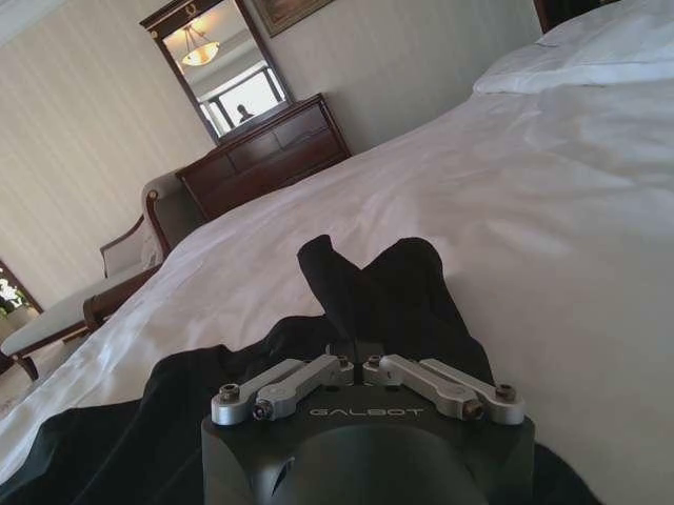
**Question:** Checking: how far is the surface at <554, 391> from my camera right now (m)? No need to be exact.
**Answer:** 0.2 m

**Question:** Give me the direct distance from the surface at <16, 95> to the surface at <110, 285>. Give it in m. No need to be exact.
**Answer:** 1.7 m

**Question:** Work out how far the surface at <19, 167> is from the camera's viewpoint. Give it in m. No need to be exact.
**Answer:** 3.4 m

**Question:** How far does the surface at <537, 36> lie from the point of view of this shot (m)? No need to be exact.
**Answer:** 2.8 m

